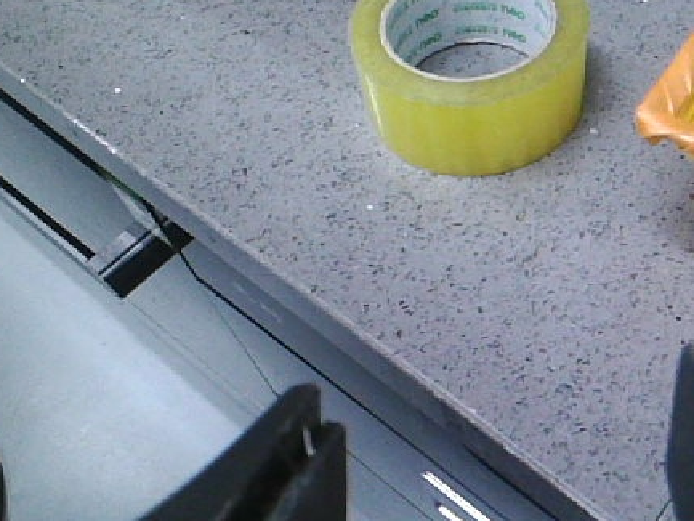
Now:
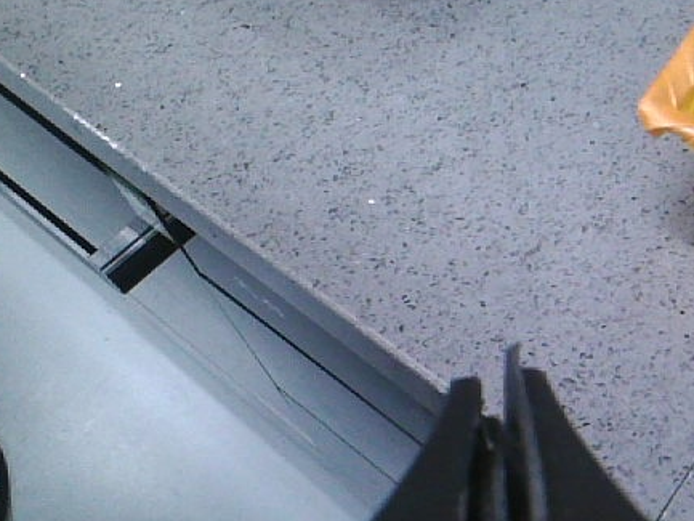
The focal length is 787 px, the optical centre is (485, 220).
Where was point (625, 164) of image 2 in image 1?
[623, 170]
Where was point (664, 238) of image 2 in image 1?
[661, 244]
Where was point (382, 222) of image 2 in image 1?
[380, 227]
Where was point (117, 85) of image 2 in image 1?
[117, 90]
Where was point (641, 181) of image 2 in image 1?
[639, 188]
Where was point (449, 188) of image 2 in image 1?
[447, 194]
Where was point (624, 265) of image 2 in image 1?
[621, 271]
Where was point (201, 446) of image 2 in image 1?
[197, 451]
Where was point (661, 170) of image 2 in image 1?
[658, 177]
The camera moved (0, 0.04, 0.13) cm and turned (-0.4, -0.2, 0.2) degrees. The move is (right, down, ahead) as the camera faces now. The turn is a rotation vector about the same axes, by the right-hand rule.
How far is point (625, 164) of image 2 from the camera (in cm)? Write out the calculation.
Match in image 1: (623, 170)
Lens distortion: small
Corrected for the turn = (623, 170) rotated by (0.4, 0.2, -0.2) degrees = (626, 164)
Disparity in x = 626 - 625 = 1 px, too small to triangulate
Estimated depth ≈ 36.5 cm
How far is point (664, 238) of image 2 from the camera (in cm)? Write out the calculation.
Match in image 1: (661, 244)
Lens distortion: small
Corrected for the turn = (661, 244) rotated by (0.4, 0.2, -0.2) degrees = (664, 238)
Disparity in x = 664 - 664 = 0 px, too small to triangulate
Estimated depth ≈ 34.0 cm
